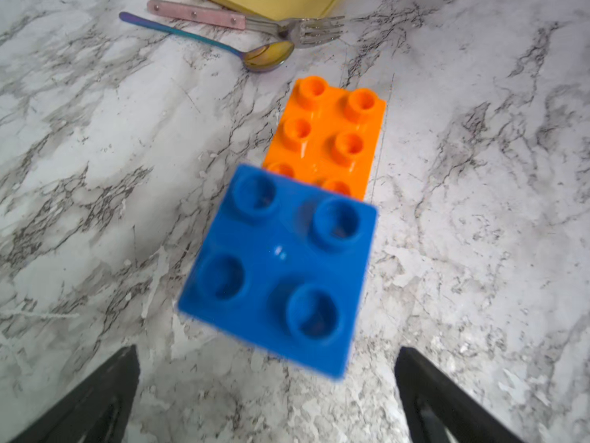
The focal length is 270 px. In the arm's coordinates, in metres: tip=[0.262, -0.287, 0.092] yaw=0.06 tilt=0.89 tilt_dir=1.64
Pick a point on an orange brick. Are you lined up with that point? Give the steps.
Orange brick: pixel (326, 130)
Spot straight below the gripper: (263, 349)
Offset right in the image ≈ 0.020 m
Offset up in the image ≈ 0.060 m
Image right, in the arm's axes = (cos(yaw), sin(yaw)) = (cos(0.06), sin(0.06)) = (0.998, 0.060)
Image up, in the arm's axes = (-sin(yaw), cos(yaw)) = (-0.060, 0.998)
Move = offset right × image right + offset up × image up = 0.020 × (0.998, 0.060) + 0.060 × (-0.060, 0.998) = (0.016, 0.061) m
New position = tip + move = (0.262, -0.287) + (0.016, 0.061) = (0.278, -0.226) m
Distance to move = √(0.016² + 0.061²) = 0.063 m
Lined up (within 0.02 m)? 0.063 ≥ 0.02, so no
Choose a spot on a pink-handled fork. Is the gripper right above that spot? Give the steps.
Pink-handled fork: pixel (198, 14)
Spot straight below the gripper: (263, 349)
Offset right in the image ≈ -0.065 m
Offset up in the image ≈ 0.288 m
Image right, in the arm's axes = (cos(yaw), sin(yaw)) = (cos(0.06), sin(0.06)) = (0.998, 0.060)
Image up, in the arm's axes = (-sin(yaw), cos(yaw)) = (-0.060, 0.998)
Move = offset right × image right + offset up × image up = -0.065 × (0.998, 0.060) + 0.288 × (-0.060, 0.998) = (-0.082, 0.284) m
New position = tip + move = (0.262, -0.287) + (-0.082, 0.284) = (0.180, -0.003) m
Distance to move = √((-0.082)² + 0.284²) = 0.296 m
Lined up (within 0.02 m)? 0.296 ≥ 0.02, so no
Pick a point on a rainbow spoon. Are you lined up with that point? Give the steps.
Rainbow spoon: pixel (202, 39)
Spot straight below the gripper: (263, 349)
Offset right in the image ≈ -0.058 m
Offset up in the image ≈ 0.258 m
Image right, in the arm's axes = (cos(yaw), sin(yaw)) = (cos(0.06), sin(0.06)) = (0.998, 0.060)
Image up, in the arm's axes = (-sin(yaw), cos(yaw)) = (-0.060, 0.998)
Move = offset right × image right + offset up × image up = -0.058 × (0.998, 0.060) + 0.258 × (-0.060, 0.998) = (-0.073, 0.254) m
New position = tip + move = (0.262, -0.287) + (-0.073, 0.254) = (0.189, -0.033) m
Distance to move = √((-0.073)² + 0.254²) = 0.264 m
Lined up (within 0.02 m)? 0.264 ≥ 0.02, so no
